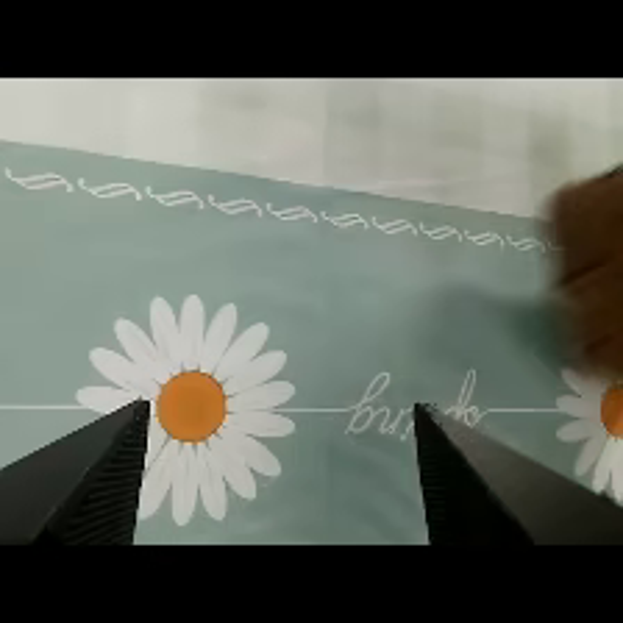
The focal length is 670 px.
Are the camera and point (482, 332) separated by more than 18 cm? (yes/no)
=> Yes.
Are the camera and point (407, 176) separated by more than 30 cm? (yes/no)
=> Yes.
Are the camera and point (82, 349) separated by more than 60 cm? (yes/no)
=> No.
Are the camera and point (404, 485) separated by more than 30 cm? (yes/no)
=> Yes.
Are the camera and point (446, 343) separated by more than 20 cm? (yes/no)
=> Yes.
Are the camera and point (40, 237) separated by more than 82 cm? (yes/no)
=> No.
